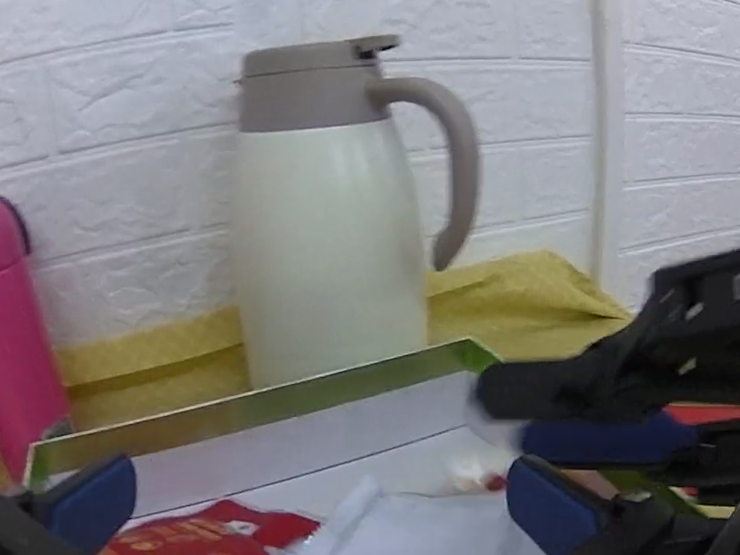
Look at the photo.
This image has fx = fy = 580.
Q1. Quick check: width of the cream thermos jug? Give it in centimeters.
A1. Looks like 14.8 centimetres.

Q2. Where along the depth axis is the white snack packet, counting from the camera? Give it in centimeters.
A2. Approximately 20.5 centimetres.

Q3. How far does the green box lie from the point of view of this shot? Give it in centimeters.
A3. I'd estimate 32.8 centimetres.

